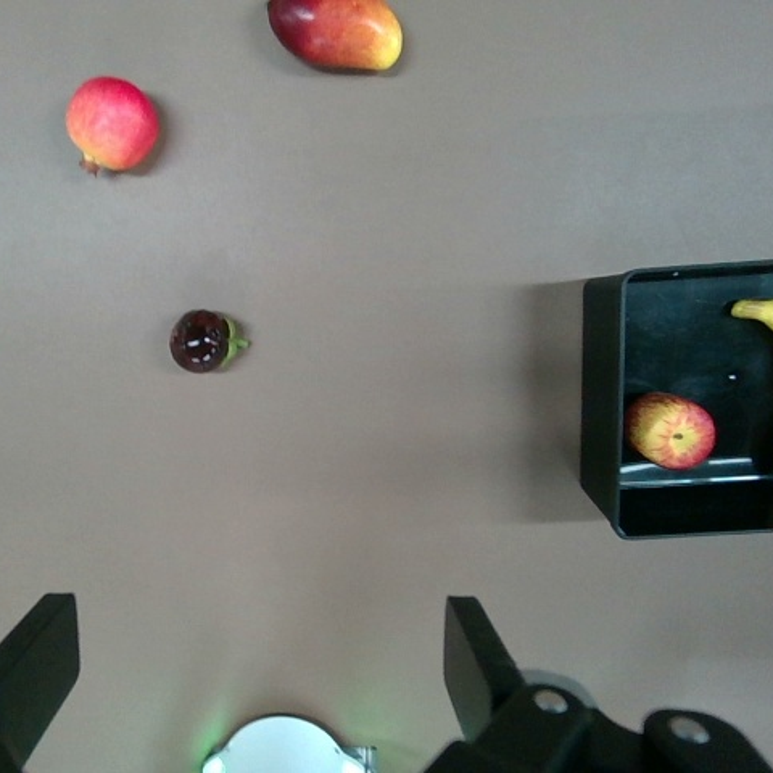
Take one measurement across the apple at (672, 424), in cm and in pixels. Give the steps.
Actual span ≈ 6.5 cm
Endpoints: (653, 463), (685, 399)
Span in the image = sqrt((685 - 653)^2 + (463 - 399)^2) = 72 px
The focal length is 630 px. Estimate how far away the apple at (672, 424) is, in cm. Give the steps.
Depth = focal length * actual span / span in the image = 630 * 6.5 / 72 = 56.9 cm
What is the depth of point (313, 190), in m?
0.609
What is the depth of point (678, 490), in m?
0.636
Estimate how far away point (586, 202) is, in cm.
60.1
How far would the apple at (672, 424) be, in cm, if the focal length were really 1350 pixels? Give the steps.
Depth = focal length * actual span / span in the image = 1350 * 6.5 / 72 = 121.9 cm
